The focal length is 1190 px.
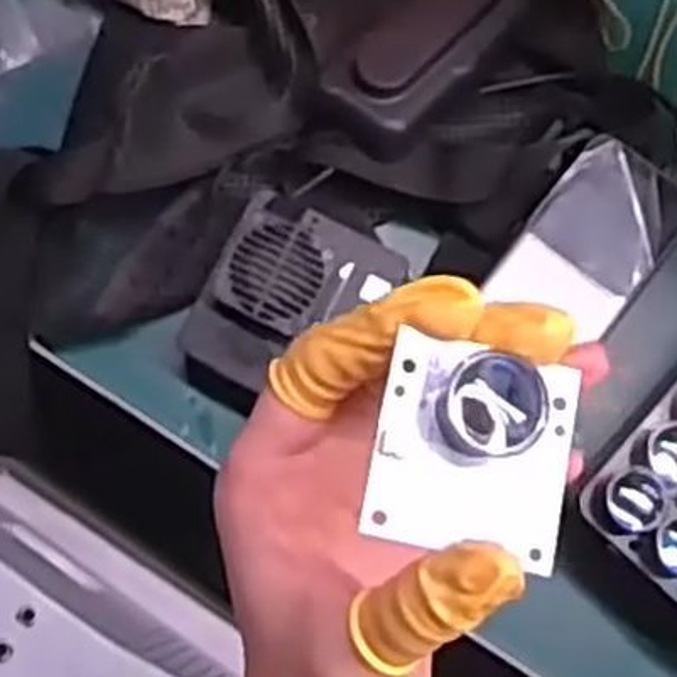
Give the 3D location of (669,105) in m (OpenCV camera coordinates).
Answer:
(0.149, -0.105, 0.530)

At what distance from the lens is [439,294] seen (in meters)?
0.267

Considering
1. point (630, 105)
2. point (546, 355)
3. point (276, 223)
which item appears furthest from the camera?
point (630, 105)

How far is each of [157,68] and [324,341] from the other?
0.245 meters

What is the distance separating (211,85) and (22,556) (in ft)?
0.836

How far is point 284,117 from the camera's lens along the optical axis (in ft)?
1.654

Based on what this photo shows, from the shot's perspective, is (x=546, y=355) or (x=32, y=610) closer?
(x=546, y=355)

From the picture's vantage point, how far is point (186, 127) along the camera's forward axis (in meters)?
0.497

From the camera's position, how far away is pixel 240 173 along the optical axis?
20.05 inches

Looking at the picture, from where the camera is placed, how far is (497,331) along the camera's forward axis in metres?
0.270

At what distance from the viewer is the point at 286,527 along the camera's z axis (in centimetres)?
29.6

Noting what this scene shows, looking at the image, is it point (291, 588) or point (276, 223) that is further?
point (276, 223)

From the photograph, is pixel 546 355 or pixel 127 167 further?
pixel 127 167

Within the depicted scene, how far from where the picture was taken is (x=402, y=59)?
1.601 feet

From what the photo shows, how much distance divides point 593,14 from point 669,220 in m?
0.121

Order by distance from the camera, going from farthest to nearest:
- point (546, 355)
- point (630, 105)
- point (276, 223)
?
point (630, 105)
point (276, 223)
point (546, 355)

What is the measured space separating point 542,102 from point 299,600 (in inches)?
11.58

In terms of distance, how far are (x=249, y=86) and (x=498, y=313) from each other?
26.1 cm

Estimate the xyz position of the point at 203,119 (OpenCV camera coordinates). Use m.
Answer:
(-0.057, -0.093, 0.498)

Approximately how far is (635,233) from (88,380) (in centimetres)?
24.0

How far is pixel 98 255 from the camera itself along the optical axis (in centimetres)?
50.9

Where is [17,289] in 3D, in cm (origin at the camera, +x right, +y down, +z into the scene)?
(-13.7, -2.1, 50.7)

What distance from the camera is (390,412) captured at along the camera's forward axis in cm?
26.4
